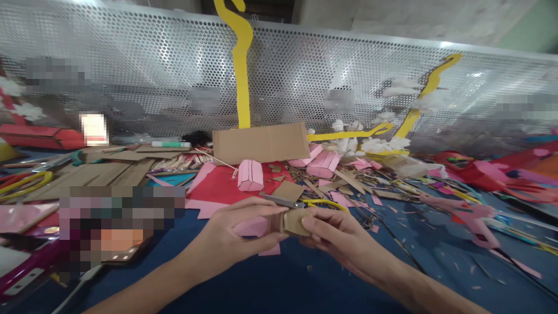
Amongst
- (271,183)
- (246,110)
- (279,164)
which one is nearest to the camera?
(271,183)

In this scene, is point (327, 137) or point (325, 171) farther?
point (327, 137)

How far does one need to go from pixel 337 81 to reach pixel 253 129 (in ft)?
1.131

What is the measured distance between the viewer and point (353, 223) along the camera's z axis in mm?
191

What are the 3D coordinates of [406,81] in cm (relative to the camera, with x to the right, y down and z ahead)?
(43.6, -32.6, 44.6)

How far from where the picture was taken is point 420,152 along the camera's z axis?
655 mm

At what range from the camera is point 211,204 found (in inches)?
12.21

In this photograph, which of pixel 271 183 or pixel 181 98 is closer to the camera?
pixel 271 183

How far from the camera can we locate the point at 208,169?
42.6 centimetres

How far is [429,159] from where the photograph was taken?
647 mm

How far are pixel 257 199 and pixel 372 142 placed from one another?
1.786 feet

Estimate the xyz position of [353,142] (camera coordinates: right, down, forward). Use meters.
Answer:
(0.331, -0.078, 0.562)

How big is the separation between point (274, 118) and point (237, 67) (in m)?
0.225

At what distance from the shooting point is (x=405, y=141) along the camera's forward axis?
519 millimetres

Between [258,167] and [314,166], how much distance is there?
17.5 cm

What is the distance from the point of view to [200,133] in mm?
564

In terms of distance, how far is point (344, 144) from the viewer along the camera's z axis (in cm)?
56.0

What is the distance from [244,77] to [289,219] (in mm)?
469

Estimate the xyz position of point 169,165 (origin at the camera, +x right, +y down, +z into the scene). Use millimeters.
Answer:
(-304, 34, 405)

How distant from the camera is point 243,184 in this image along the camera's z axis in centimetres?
33.9

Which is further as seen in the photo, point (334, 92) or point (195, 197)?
point (334, 92)

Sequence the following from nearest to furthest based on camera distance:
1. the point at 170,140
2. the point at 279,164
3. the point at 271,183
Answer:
1. the point at 271,183
2. the point at 279,164
3. the point at 170,140

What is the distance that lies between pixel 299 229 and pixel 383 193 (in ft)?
1.169
